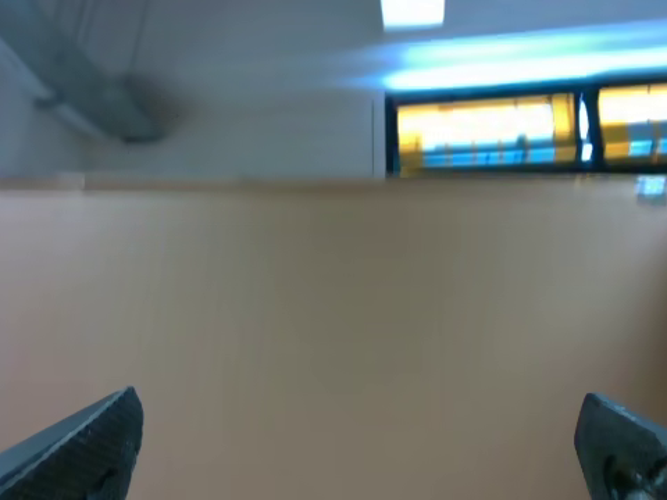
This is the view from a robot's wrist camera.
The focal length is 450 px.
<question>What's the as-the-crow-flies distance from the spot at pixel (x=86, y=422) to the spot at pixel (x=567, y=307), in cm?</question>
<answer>~46.4 centimeters.</answer>
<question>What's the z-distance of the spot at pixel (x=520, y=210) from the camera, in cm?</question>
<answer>~48.1 centimeters.</answer>
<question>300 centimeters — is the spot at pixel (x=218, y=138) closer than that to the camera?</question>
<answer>Yes.</answer>
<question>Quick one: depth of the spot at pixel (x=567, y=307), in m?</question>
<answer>~0.447 meters.</answer>
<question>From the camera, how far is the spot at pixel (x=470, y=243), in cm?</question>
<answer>~48.6 centimeters.</answer>
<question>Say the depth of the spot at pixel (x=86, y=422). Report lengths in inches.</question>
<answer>~3.2 inches.</answer>
